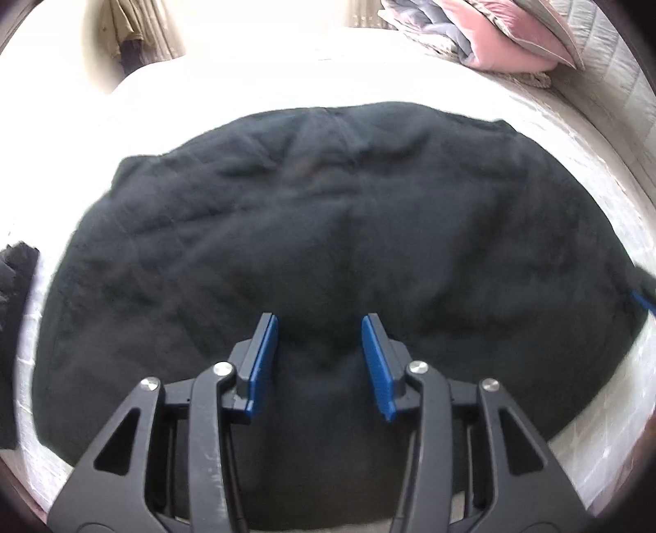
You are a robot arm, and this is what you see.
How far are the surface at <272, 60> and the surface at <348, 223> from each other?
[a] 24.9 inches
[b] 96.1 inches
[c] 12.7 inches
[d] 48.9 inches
[a]

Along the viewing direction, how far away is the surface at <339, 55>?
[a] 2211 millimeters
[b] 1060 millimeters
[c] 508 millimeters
[c]

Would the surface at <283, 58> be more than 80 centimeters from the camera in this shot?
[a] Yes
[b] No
[b]

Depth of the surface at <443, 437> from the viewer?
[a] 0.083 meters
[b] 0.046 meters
[b]

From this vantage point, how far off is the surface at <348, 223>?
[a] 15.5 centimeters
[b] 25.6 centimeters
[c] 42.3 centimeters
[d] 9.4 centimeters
[a]

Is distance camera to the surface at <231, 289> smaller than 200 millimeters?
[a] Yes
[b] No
[a]

